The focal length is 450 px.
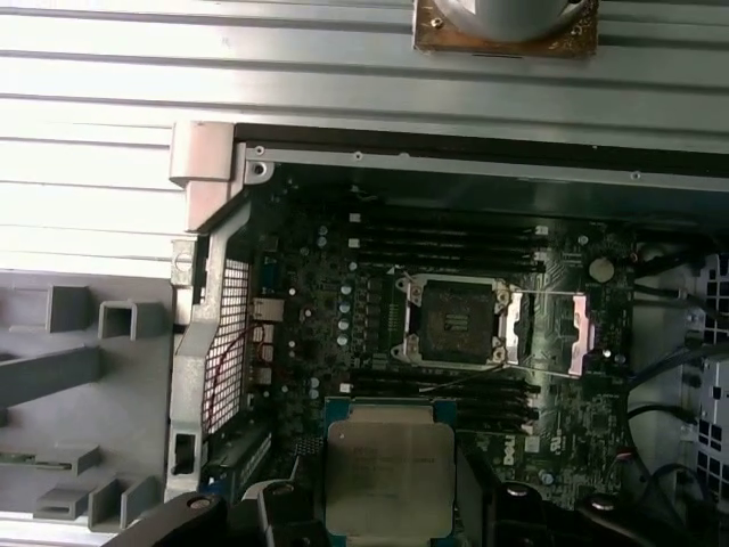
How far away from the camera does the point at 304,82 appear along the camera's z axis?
1.320ft

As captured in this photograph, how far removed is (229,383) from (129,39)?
0.33 meters

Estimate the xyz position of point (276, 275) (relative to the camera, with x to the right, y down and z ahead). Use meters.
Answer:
(-0.070, -0.002, 0.370)

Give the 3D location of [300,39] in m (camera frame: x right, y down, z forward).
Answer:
(-0.056, -0.215, 0.404)

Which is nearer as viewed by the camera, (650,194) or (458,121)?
(650,194)

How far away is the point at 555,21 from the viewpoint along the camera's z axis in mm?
368

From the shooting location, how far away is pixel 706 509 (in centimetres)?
34.8

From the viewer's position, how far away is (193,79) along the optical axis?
40.6cm

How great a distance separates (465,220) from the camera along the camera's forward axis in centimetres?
36.9

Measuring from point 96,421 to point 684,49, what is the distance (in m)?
0.61

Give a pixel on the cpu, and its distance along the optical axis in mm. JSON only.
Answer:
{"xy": [386, 480], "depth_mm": 150}

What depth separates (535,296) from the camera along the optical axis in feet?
1.19

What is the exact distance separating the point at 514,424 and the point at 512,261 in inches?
5.18

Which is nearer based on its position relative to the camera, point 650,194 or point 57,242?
point 650,194

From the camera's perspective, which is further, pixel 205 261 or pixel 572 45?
pixel 572 45

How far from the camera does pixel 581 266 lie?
36.7cm

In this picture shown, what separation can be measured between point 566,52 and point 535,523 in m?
0.41

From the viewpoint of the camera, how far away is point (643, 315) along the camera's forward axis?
379 mm
